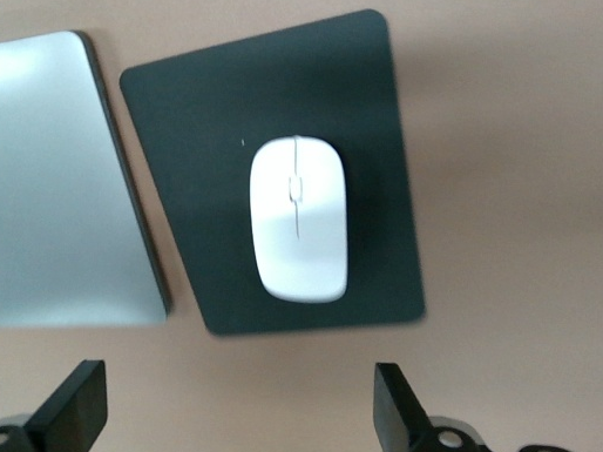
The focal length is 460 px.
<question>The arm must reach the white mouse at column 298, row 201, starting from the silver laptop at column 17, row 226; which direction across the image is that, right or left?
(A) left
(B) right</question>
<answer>B</answer>
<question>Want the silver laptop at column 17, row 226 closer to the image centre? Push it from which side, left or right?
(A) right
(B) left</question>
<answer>B</answer>
